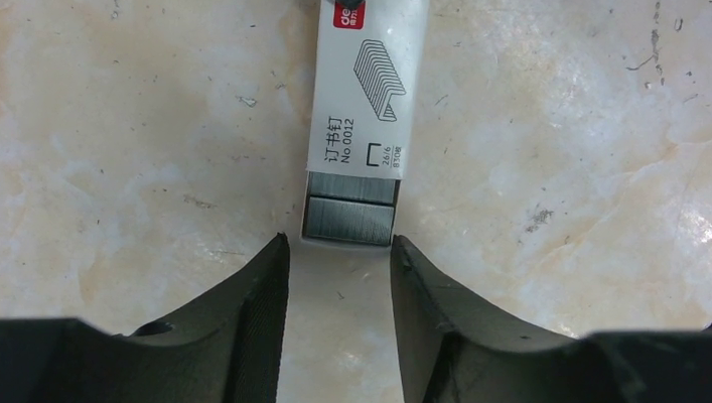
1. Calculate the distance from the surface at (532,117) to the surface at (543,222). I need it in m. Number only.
0.037
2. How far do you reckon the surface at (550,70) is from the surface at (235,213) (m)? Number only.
0.115
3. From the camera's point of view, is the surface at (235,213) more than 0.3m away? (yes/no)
no
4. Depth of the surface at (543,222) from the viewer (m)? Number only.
0.154
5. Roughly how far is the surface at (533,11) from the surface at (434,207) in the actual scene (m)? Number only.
0.070
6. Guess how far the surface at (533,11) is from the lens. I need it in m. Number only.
0.136
